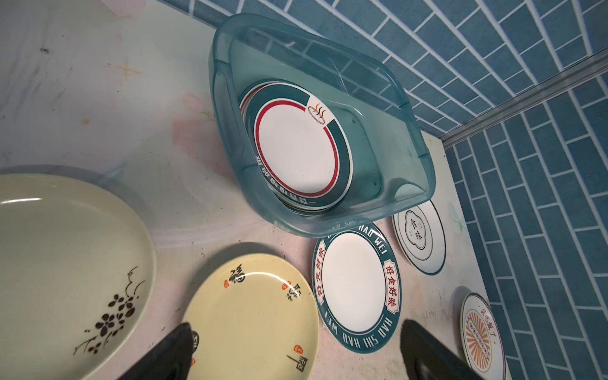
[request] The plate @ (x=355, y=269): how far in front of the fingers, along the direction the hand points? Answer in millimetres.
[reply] 191
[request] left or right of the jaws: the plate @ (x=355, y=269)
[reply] right
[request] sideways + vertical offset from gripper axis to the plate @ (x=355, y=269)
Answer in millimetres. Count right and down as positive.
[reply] 92, 149
